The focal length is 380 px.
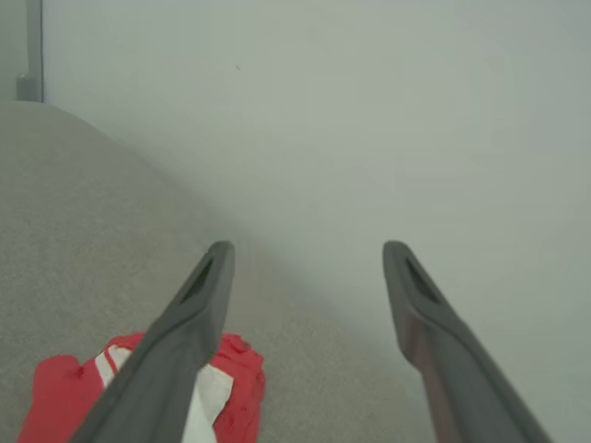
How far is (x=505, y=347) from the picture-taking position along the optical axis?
476 mm

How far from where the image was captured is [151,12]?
0.669m

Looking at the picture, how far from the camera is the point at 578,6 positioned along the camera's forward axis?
1.162 feet

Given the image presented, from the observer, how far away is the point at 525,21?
381 millimetres

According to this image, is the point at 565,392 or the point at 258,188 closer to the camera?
the point at 565,392

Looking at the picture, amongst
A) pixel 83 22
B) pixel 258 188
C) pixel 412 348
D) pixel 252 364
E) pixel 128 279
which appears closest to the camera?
pixel 412 348

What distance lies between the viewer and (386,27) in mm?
459

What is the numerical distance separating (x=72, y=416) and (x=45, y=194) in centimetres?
32.1

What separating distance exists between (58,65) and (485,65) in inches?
36.14

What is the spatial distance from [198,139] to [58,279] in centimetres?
38.5

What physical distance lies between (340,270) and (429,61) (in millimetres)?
315

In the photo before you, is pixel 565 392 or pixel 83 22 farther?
pixel 83 22

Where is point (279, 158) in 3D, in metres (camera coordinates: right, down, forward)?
(-0.026, -0.100, 0.595)

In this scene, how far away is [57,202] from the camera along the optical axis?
17.71 inches

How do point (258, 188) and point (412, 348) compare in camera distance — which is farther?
point (258, 188)

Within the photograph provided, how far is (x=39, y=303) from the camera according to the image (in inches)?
13.08

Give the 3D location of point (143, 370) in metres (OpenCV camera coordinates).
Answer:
(-0.029, 0.029, 0.072)

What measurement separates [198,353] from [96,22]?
34.73 inches

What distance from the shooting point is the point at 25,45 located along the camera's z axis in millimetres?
902

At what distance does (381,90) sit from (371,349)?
15.24 inches

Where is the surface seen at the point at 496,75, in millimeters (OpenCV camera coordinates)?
(221, -161, 407)

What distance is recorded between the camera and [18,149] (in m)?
0.515

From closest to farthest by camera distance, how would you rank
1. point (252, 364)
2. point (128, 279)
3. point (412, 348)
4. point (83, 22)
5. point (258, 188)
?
point (412, 348)
point (252, 364)
point (128, 279)
point (258, 188)
point (83, 22)
